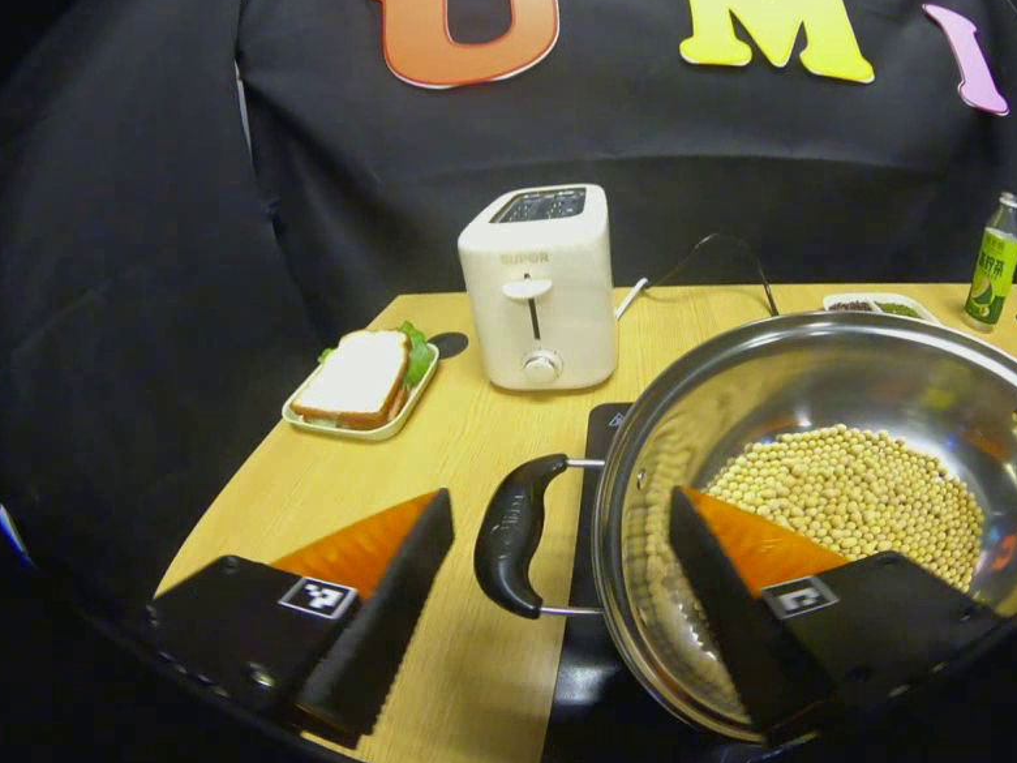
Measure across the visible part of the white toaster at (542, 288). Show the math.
Real size ≈ 11.5 cm
Endpoints: (468, 294), (611, 283)
Size in pixels = √((611 - 468)² + (294 - 283)²) = 143 px
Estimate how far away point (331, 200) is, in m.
0.58
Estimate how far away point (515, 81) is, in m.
0.49
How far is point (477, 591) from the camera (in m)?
0.19
